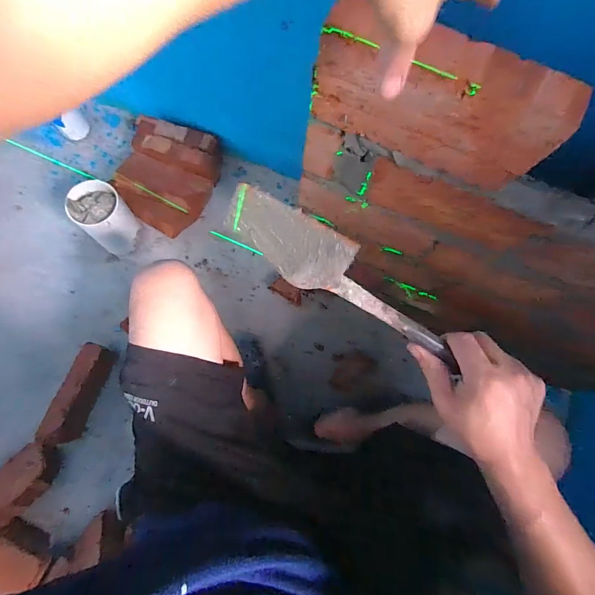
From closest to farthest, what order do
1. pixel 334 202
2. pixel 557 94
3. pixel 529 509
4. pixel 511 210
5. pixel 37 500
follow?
pixel 557 94 → pixel 529 509 → pixel 511 210 → pixel 334 202 → pixel 37 500

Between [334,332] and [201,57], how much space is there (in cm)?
74.4

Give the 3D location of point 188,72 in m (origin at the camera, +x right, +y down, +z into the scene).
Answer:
(-0.262, -0.539, 0.839)

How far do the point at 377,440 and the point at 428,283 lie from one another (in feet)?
0.99

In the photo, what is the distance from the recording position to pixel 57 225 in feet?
3.34

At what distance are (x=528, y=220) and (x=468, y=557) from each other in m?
0.45

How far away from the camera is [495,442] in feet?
1.09

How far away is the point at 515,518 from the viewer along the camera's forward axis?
331 millimetres

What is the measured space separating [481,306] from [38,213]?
3.716ft

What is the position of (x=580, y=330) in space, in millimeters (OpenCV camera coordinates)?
(456, 53, 598)

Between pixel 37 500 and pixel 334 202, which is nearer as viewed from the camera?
pixel 334 202

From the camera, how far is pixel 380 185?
47.1 cm

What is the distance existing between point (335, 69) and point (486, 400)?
0.33 metres

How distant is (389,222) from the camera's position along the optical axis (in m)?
0.55

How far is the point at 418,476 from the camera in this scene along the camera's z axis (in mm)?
569

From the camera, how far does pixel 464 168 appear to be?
1.225ft

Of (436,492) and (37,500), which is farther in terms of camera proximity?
(37,500)

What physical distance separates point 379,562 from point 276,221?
1.732 feet

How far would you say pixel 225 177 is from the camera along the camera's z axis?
99.5 centimetres

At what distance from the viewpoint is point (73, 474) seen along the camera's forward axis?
0.82 meters

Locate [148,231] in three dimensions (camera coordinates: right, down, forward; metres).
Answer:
(-0.396, -0.176, 0.932)

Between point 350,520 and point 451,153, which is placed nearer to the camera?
point 451,153

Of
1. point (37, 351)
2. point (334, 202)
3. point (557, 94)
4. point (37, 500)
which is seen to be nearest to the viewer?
point (557, 94)
